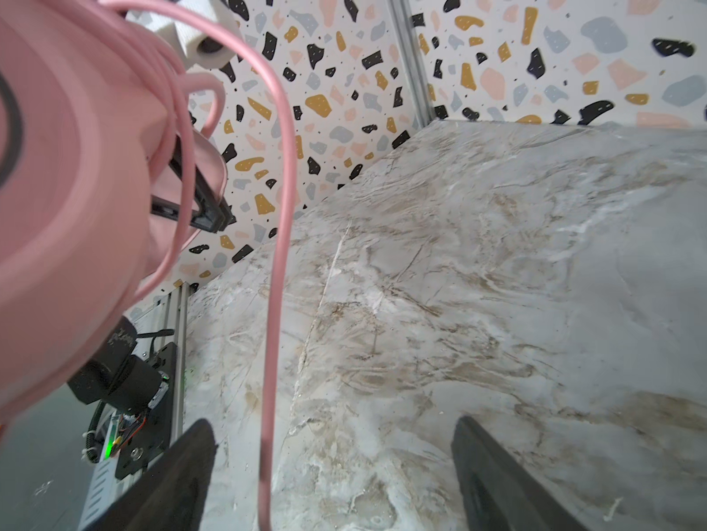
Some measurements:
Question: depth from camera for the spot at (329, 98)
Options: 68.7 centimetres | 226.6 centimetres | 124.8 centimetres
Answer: 68.7 centimetres

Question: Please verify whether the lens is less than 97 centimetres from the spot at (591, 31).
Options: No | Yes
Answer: Yes

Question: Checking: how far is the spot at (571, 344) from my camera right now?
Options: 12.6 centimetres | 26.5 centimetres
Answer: 26.5 centimetres

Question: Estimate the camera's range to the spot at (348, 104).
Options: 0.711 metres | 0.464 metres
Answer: 0.711 metres

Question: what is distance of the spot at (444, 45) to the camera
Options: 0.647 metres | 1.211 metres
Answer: 0.647 metres

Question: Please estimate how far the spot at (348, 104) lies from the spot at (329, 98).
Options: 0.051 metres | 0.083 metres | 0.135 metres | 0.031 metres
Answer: 0.051 metres

